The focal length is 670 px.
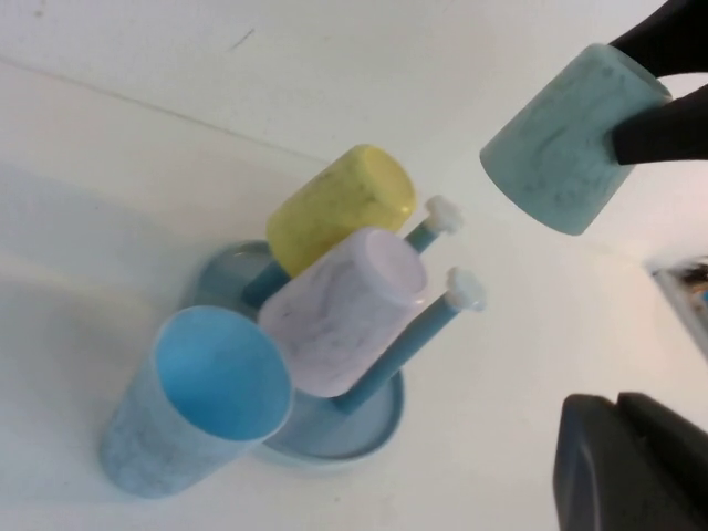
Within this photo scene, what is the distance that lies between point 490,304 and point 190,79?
398 mm

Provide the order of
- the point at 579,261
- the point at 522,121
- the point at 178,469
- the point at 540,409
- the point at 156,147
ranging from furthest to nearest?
the point at 579,261, the point at 540,409, the point at 156,147, the point at 522,121, the point at 178,469

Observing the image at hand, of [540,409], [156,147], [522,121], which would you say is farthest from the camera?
[540,409]

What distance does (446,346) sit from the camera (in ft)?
2.104

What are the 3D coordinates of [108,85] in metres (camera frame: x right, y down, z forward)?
(-0.203, -0.160, 0.570)

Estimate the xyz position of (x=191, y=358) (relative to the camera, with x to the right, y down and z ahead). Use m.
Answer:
(-0.087, 0.047, 0.369)

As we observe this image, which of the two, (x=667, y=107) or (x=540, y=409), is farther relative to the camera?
(x=540, y=409)

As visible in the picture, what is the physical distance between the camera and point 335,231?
43.6 centimetres

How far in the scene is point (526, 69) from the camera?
71.1 centimetres

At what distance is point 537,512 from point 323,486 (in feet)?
0.714

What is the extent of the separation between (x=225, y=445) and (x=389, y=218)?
188mm

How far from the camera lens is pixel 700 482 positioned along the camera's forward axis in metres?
0.084

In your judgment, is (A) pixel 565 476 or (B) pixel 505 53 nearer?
(A) pixel 565 476

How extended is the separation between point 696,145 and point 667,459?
0.291 m

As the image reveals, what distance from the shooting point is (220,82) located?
1.979ft

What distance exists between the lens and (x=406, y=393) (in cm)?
55.9

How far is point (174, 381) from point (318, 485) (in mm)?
131

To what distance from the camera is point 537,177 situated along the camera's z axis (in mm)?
359

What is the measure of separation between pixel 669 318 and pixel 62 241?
0.966m

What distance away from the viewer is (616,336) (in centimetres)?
91.2

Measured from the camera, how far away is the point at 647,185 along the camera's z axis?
1.000m

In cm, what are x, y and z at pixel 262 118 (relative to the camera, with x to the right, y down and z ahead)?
(-8.5, -15.2, 65.3)

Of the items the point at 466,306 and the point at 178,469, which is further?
the point at 466,306
